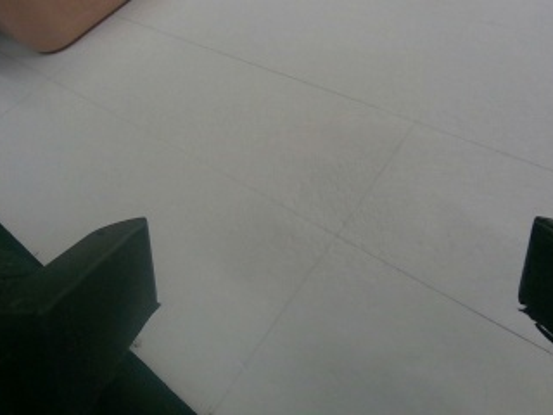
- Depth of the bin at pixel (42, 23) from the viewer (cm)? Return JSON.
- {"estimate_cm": 34.1}
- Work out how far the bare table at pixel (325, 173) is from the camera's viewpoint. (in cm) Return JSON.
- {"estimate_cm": 22.7}
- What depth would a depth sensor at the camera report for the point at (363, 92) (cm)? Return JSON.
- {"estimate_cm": 25.4}
